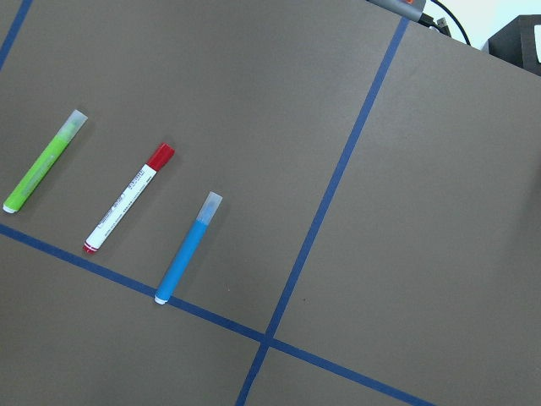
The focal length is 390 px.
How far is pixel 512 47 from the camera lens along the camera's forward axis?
507mm

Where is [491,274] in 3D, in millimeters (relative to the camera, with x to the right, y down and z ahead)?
(252, 83, 445)

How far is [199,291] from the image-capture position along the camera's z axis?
0.432 metres

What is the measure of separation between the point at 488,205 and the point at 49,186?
1.626 feet

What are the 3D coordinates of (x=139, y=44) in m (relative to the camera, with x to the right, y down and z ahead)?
(-0.149, -0.178, 0.441)

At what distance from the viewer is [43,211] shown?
42.9 cm

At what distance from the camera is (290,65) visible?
1.464 ft

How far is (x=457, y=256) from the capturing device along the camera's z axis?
445 millimetres

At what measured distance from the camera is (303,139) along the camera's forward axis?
1.455ft

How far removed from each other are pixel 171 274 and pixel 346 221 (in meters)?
0.202

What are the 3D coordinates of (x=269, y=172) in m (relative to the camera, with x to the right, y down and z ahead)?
(-0.002, -0.033, 0.441)

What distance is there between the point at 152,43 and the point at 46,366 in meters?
0.375

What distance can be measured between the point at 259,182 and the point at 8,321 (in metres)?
0.314

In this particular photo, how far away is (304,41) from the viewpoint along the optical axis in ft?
1.470

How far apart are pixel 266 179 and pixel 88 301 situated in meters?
0.237

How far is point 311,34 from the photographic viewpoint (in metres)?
0.449

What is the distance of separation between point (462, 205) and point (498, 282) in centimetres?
9.7

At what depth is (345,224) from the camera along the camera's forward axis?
44.1cm
